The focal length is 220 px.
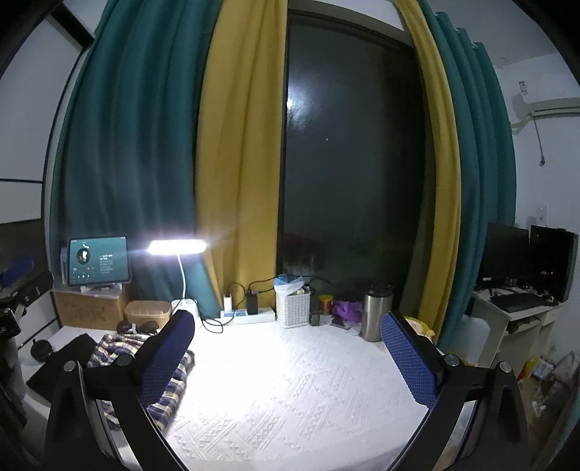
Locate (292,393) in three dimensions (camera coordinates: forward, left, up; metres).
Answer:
(0.400, -0.011, -0.302)

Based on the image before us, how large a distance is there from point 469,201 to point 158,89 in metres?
1.22

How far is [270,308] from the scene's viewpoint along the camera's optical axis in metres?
0.77

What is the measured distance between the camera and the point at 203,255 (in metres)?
0.62

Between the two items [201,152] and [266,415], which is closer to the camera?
[266,415]

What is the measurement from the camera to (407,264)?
835 mm

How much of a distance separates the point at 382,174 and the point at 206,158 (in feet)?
2.17

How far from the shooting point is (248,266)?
0.72 metres

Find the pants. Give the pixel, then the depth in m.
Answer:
[112,344], 0.376 m

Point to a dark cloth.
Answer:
(62, 362)

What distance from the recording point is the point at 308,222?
0.78 m

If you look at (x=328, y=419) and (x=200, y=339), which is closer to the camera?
(x=328, y=419)

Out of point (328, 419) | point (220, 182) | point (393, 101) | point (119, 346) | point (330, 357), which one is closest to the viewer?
point (328, 419)

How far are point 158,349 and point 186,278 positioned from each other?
64.0 cm

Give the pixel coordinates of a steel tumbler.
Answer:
(377, 317)

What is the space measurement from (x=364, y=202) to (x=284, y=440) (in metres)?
0.79

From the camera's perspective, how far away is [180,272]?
65.1 centimetres

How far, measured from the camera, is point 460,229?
0.69m

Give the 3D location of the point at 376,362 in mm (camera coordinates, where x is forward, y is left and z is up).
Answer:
(476, -223, -281)

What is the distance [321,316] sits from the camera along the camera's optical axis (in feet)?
2.46
